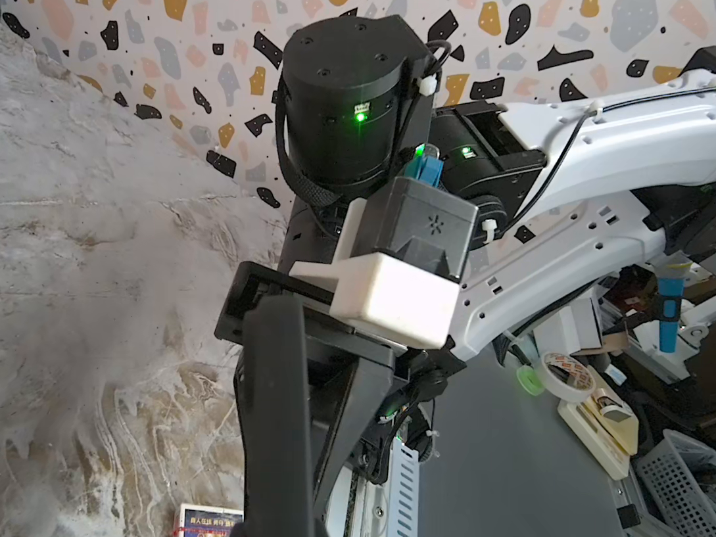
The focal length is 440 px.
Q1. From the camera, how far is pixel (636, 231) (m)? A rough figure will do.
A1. 0.42 metres

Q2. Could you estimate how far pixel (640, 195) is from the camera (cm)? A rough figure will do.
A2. 42 centimetres

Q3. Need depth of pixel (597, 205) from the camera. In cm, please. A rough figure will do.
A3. 44 centimetres

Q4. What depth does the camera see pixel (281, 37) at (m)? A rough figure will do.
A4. 0.67 metres

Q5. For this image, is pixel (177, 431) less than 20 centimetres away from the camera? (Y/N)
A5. N

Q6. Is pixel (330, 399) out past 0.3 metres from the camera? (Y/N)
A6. N

